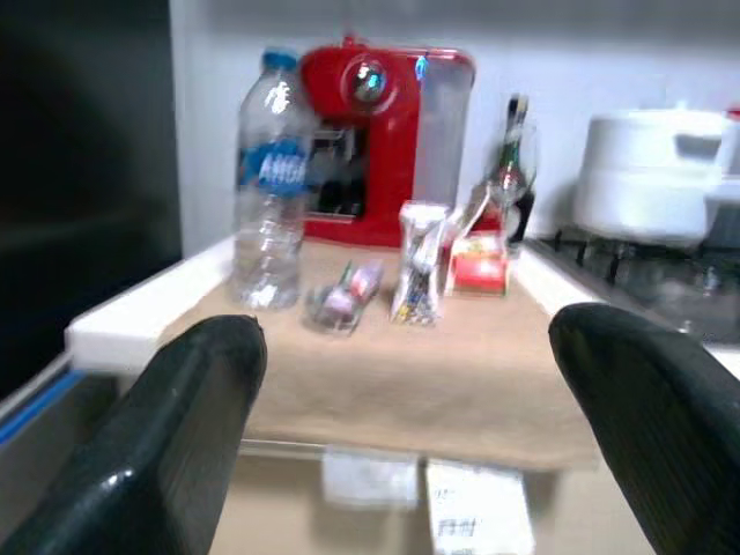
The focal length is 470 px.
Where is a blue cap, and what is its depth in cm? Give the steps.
Location: (275, 58)
Endpoints: (262, 58), (297, 60)
Span in the image = sqrt((297 - 262)^2 + (60 - 58)^2) = 35 px
Physical span ≈ 2.7 cm
Depth = focal length * physical span / span in the image = 470 * 2.7 / 35 = 36.3 cm
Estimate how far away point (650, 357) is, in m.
0.072
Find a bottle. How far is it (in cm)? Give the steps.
Location: (279, 124)
Endpoints: (268, 308), (282, 52)
Span in the image = sqrt((282 - 268)^2 + (308 - 52)^2) = 256 px
Physical span ≈ 20.7 cm
Depth = focal length * physical span / span in the image = 470 * 20.7 / 256 = 38.0 cm
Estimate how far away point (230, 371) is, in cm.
8.0
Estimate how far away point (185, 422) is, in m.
0.063
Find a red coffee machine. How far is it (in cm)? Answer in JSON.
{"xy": [391, 106], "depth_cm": 61.3}
